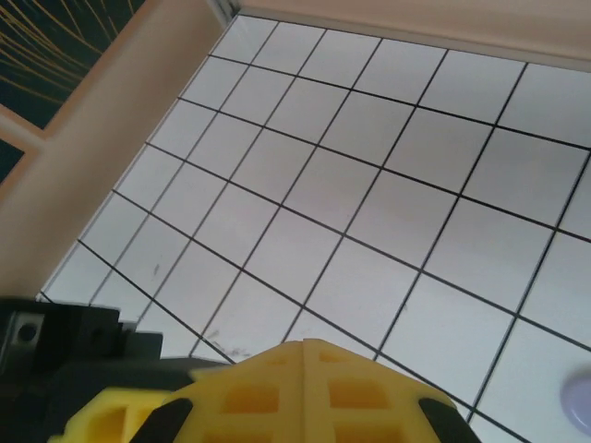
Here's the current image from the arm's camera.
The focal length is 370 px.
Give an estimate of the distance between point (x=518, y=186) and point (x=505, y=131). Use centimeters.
7.4 cm
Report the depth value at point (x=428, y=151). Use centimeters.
45.2 cm
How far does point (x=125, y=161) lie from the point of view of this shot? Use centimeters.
64.1 cm
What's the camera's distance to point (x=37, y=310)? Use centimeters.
12.2 cm
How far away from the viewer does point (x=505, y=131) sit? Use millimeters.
428 mm
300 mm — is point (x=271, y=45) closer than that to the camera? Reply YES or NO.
NO
